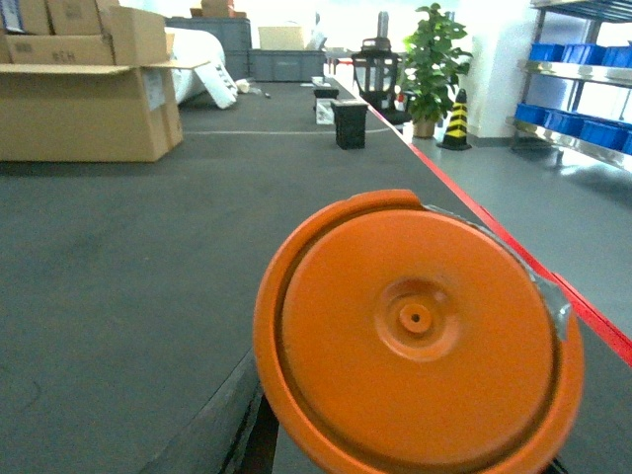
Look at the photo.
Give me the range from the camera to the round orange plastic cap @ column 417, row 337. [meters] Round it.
0.07 m
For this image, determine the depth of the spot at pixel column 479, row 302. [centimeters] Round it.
7 cm
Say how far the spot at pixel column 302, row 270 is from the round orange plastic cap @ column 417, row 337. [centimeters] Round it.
2 cm
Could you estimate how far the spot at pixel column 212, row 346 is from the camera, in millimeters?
473 mm
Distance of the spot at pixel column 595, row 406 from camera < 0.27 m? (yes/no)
no
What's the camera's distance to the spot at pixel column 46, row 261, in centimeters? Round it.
64 cm
